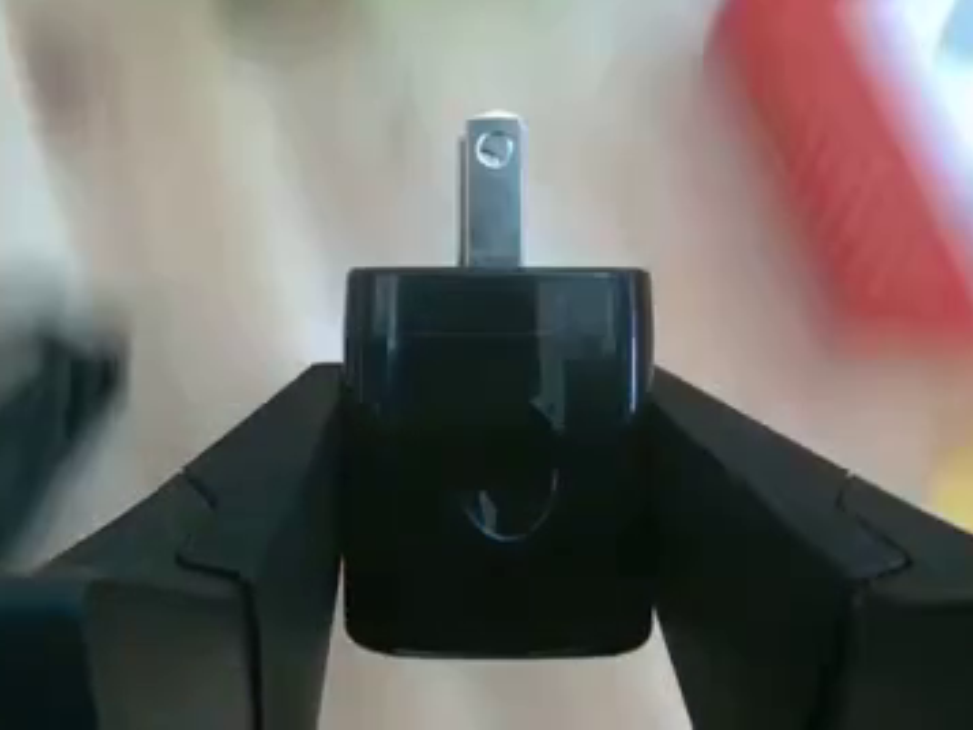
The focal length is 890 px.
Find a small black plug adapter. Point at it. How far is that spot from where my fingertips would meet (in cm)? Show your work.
Where the fingertips would meet: at (490, 395), depth ~ 10.9 cm
Small black plug adapter: at (500, 445), depth ~ 9.0 cm
Forward = object depth - fingertip depth = 9.0 - 10.9 = -1.9 cm
Right of the fingertips ~ -0.1 cm
Down from the fingertips ~ 0.2 cm
Total distance = sqrt(forward**2 + right**2 + down**2) = sqrt((-1.9)**2 + (-0.1)**2 + 0.2**2) = 1.9 cm
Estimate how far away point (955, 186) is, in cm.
19.1
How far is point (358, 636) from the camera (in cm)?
8.9
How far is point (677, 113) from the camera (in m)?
0.221
